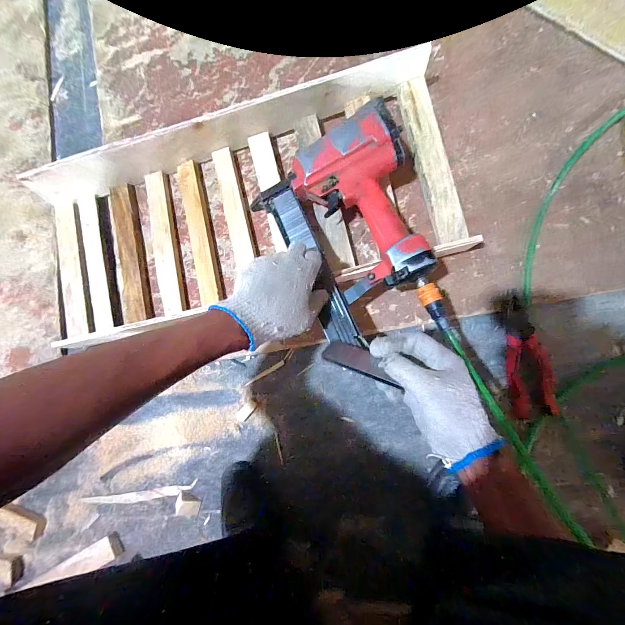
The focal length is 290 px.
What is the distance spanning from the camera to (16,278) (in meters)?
0.571

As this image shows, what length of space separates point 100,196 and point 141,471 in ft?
1.717

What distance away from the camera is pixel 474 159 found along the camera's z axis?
473 mm

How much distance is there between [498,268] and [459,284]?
0.062 metres

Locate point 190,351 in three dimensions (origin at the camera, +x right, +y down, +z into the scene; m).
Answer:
(-0.108, 0.034, 0.252)

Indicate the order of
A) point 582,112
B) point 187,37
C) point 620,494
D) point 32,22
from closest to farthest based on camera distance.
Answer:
point 620,494 < point 582,112 < point 187,37 < point 32,22

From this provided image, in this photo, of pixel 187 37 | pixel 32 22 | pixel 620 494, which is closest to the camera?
pixel 620 494

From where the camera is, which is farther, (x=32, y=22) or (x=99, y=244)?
(x=32, y=22)

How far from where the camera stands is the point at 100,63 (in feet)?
1.963

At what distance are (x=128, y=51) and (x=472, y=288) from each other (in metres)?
0.815

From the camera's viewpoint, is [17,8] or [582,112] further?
[17,8]

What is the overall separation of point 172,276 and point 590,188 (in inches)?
27.42

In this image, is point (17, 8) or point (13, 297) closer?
point (13, 297)

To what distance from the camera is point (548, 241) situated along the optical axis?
44.3cm

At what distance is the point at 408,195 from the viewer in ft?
1.585

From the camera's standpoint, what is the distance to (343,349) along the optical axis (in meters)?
0.489

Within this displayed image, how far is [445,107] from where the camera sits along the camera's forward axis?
19.02 inches

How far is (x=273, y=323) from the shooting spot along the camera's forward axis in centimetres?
31.1

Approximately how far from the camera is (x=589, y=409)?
43.0cm

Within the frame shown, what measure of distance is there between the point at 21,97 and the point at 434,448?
1004 millimetres

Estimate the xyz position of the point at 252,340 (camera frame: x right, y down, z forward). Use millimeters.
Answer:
(-62, 28, 294)

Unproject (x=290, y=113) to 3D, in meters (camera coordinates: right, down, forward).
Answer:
(-0.037, -0.333, 0.479)

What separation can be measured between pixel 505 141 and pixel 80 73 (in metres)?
0.864
